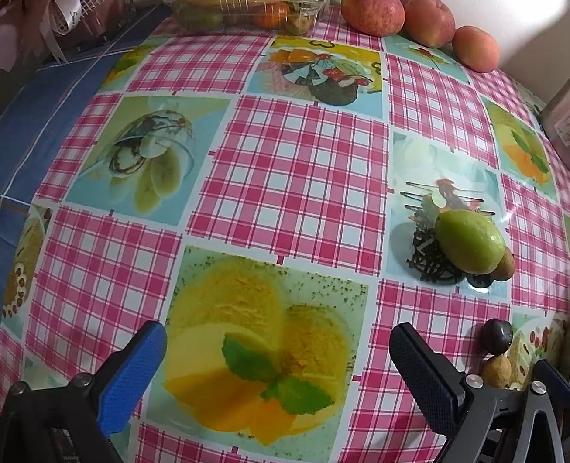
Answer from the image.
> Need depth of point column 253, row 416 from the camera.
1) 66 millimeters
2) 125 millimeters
2)
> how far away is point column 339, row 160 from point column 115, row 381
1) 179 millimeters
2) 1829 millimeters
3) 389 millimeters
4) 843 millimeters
1)
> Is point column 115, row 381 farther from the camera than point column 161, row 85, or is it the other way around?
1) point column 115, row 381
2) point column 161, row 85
2)
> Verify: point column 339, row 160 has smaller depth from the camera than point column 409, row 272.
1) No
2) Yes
1)
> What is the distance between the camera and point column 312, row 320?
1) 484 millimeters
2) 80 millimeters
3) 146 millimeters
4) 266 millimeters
3)
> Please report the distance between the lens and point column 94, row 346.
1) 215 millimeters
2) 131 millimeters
2)
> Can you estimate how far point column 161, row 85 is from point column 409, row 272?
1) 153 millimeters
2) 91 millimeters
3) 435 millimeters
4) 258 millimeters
4)
